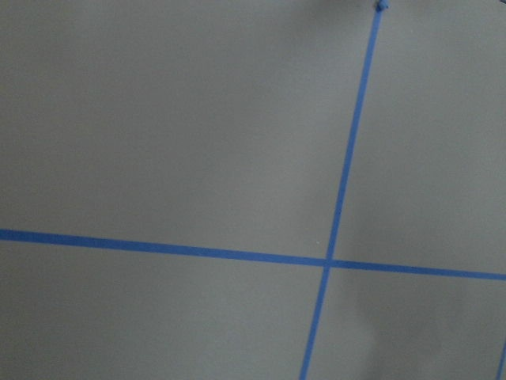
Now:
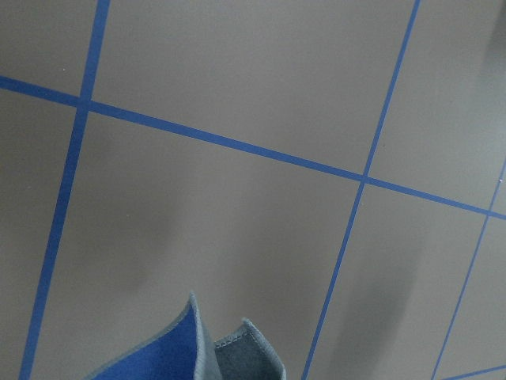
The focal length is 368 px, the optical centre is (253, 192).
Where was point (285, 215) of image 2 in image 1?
[476, 329]
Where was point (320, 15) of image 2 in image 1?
[495, 164]
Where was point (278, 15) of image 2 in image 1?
[465, 174]
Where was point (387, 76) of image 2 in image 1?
out of view
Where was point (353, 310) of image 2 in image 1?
out of view
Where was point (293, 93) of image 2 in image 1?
[479, 229]
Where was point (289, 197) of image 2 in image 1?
[479, 313]
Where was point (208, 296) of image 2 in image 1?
out of view
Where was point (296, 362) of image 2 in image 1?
out of view
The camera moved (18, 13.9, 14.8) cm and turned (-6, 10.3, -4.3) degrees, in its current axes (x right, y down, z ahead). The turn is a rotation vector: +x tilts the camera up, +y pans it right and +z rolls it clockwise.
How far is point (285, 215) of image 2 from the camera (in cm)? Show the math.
Same point in image 1: (476, 329)
Lens distortion: small
With the camera's turn undone = (476, 329) rotated by (6, -10.3, 4.3) degrees = (380, 289)
Parallax in x = 380 - 285 = 95 px
Pixels from centre = 380 - 253 = 127 px
Depth = (focal length * move right - pixels from centre * move ahead) / parallax = (368 * 18 - 127 * 14.8) / 95 = (6624 - 1879.6) / 95 = 4744.4 / 95 = 49.9 cm
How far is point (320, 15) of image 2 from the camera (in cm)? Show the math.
Same point in image 1: (495, 164)
Lens distortion: small
With the camera's turn undone = (495, 164) rotated by (6, -10.3, 4.3) degrees = (414, 144)
Parallax in y = 144 - 15 = 129 px
Pixels from centre = 144 - 192 = -48 px
Depth = (focal length * move down - pixels from centre * move ahead) / parallax = (368 * 13.9 - (-48) * 14.8) / 129 = (5115.2 - (-710.4)) / 129 = 5825.6 / 129 = 45.2 cm
